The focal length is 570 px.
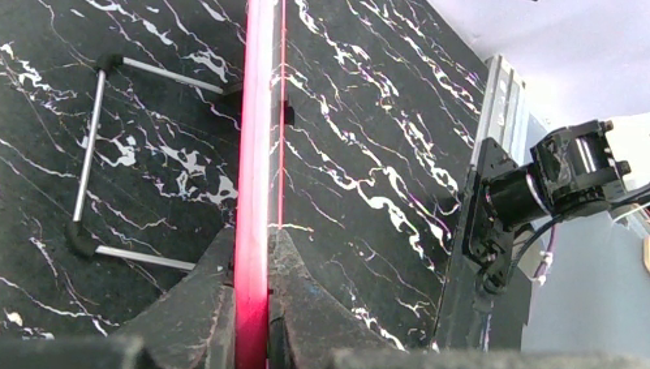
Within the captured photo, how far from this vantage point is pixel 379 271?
0.519 metres

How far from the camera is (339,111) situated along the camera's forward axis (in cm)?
56.8

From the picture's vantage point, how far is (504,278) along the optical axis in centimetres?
63.8

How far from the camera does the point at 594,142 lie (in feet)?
1.927

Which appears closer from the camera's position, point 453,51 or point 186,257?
point 186,257

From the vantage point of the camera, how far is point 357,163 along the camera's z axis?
1.825 feet

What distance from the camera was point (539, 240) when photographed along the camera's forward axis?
73.7cm

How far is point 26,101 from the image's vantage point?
34.7cm

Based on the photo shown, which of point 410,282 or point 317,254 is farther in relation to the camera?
point 410,282

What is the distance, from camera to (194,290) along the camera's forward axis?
97mm

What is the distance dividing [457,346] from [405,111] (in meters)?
0.259

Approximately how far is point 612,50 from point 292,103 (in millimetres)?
543

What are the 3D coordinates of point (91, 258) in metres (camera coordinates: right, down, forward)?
(-0.147, 0.047, 0.340)

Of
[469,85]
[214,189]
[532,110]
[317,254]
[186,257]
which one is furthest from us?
[532,110]

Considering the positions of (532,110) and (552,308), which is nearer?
(552,308)

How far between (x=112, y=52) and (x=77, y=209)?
13.0 cm

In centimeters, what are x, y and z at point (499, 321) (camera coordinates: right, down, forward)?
(18.0, 14.2, 61.3)

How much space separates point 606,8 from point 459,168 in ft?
1.080

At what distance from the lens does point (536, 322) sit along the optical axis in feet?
2.181

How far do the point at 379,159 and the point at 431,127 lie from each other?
123 mm

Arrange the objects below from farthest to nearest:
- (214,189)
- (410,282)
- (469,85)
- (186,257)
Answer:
(469,85)
(410,282)
(214,189)
(186,257)

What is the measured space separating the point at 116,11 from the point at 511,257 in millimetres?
492

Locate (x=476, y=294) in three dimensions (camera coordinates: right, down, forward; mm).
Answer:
(154, 113, 605)
